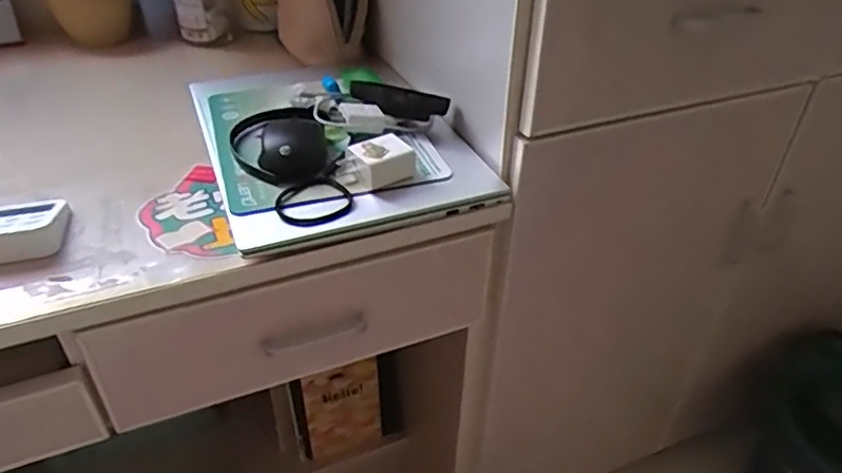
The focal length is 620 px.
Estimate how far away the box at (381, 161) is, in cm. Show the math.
Endpoints: (356, 170), (414, 151)
Actual size ≈ 5.8 cm
Size in pixels = √((414 − 356)² + (170 − 151)²) = 61 px
Distance = focal length × actual size / size in pixels = 620 × 5.8 / 61 = 59.0 cm
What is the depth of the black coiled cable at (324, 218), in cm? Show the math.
Endpoints: (278, 215), (349, 191)
Actual size ≈ 6.8 cm
Size in pixels = √((349 − 278)² + (215 − 191)²) = 75 px
Distance = focal length × actual size / size in pixels = 620 × 6.8 / 75 = 56.2 cm
